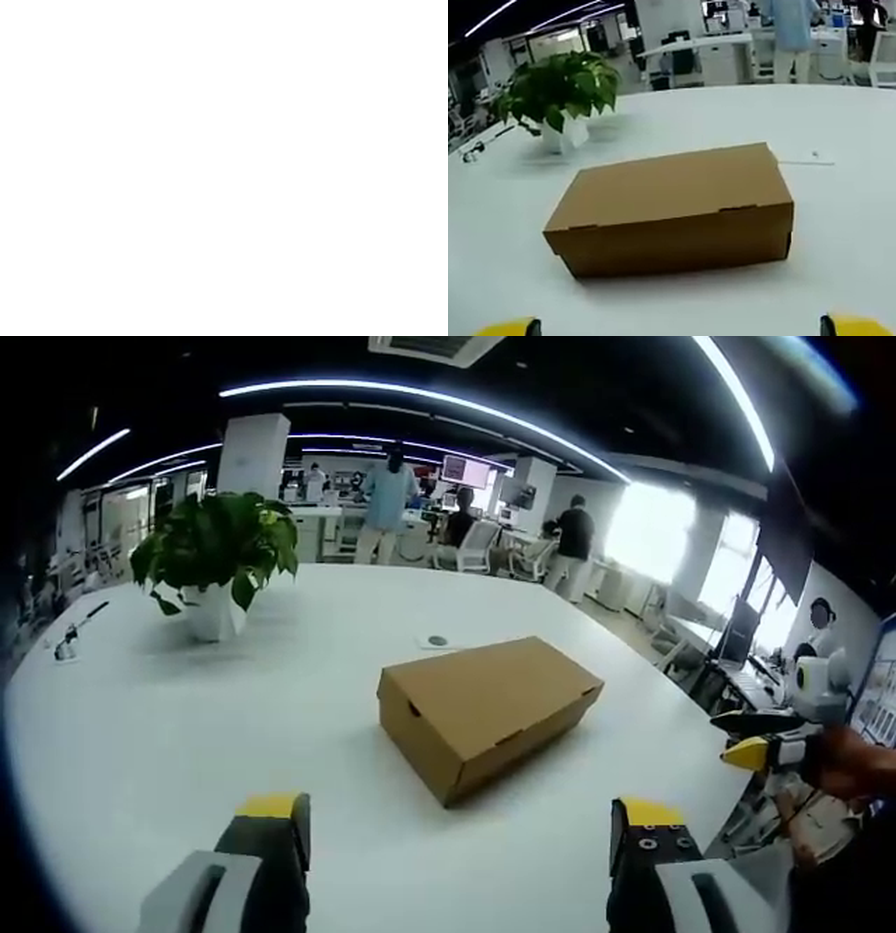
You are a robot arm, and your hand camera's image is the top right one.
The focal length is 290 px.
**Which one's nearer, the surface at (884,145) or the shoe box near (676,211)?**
Closer: the shoe box near (676,211)

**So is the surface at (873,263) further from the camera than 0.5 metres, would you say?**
no

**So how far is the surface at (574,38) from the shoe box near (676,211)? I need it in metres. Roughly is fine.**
I get 6.3 metres.

